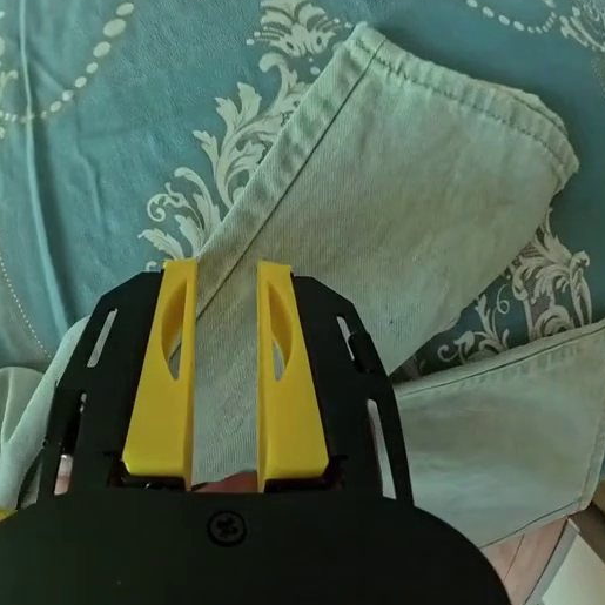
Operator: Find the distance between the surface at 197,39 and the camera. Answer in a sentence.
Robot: I'd say 21.1 cm.
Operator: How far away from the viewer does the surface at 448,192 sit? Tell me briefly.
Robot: Maybe 24.2 cm.
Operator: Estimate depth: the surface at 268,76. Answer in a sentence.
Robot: Its depth is about 22.1 cm.
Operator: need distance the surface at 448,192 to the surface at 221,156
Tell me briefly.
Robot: Roughly 17.9 cm.
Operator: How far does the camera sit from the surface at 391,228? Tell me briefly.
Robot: Around 24.4 cm.
